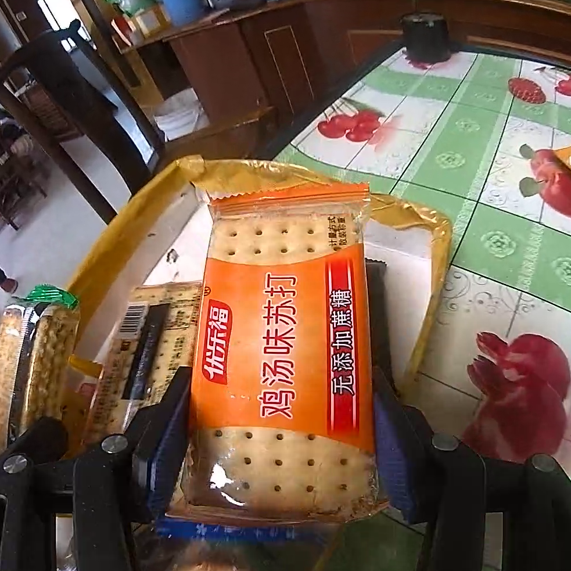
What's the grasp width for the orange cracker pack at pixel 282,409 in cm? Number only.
5.3
